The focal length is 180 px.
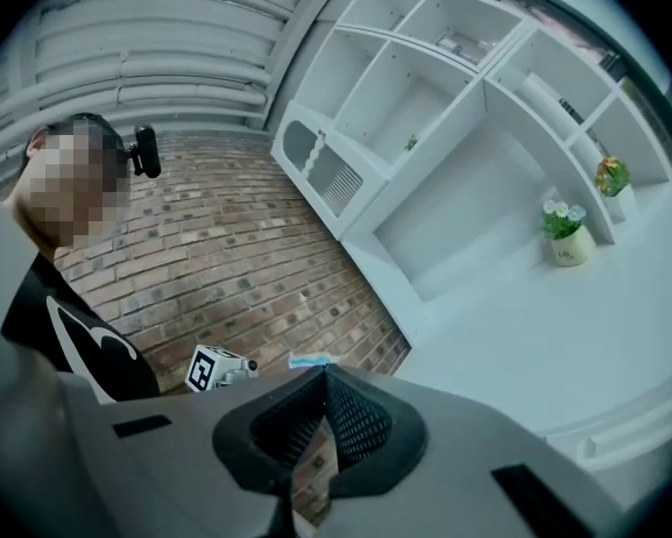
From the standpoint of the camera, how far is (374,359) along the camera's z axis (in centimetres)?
64.1

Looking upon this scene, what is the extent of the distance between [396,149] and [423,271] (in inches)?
22.24

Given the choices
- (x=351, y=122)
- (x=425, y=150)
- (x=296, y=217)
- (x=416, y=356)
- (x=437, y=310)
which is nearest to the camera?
(x=425, y=150)

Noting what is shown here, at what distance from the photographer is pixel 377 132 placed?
0.685 m

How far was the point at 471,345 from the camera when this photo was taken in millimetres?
387

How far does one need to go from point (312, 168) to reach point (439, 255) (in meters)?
0.670

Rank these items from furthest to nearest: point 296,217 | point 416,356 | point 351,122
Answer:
point 296,217 → point 351,122 → point 416,356

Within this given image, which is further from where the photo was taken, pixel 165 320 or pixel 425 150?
pixel 425 150

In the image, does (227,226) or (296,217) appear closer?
(227,226)

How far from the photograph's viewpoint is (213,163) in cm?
75.3

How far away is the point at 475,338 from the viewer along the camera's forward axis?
39.9cm

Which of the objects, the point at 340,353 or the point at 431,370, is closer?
the point at 431,370

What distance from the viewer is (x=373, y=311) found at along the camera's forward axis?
2.559ft

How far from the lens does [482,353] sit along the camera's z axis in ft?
1.064

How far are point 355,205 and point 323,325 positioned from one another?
1.445ft

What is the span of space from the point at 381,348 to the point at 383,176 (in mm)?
645

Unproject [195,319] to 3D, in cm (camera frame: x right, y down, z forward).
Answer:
(-39.1, 13.8, 39.3)

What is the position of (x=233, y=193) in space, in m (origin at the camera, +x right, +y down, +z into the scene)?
(-0.471, -0.357, 0.714)

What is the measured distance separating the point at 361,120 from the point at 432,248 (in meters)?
0.625

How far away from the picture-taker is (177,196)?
0.545 metres

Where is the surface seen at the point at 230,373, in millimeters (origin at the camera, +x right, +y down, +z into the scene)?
(-151, 149, 203)

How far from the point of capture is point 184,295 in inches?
16.04

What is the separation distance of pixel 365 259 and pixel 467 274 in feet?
1.518
